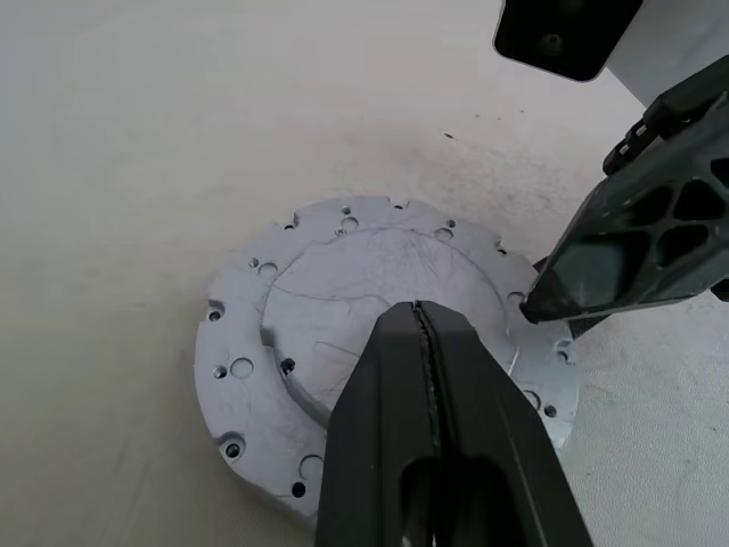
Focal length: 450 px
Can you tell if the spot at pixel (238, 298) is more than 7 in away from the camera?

Nope

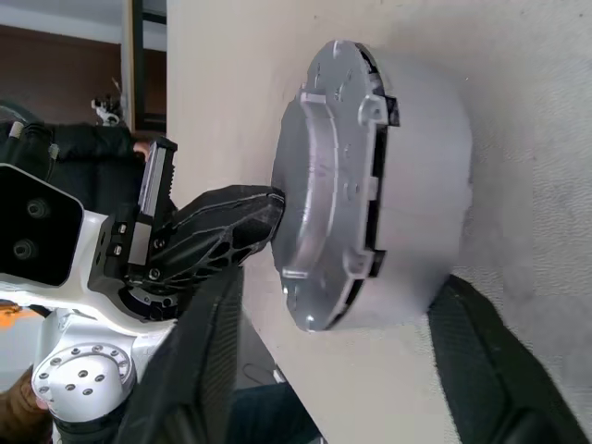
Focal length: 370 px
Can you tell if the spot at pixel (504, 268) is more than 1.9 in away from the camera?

Yep

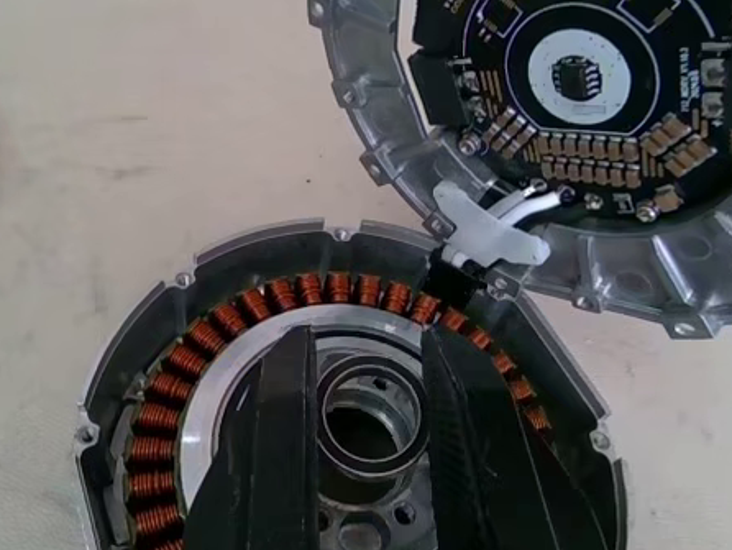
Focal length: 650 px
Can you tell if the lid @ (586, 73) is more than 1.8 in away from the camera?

Yep

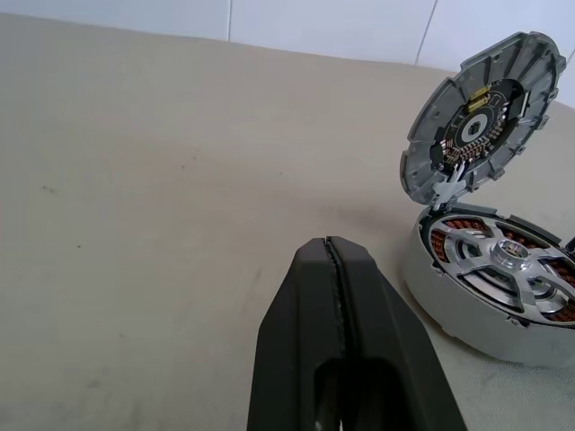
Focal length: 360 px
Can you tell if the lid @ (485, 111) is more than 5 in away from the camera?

Yep

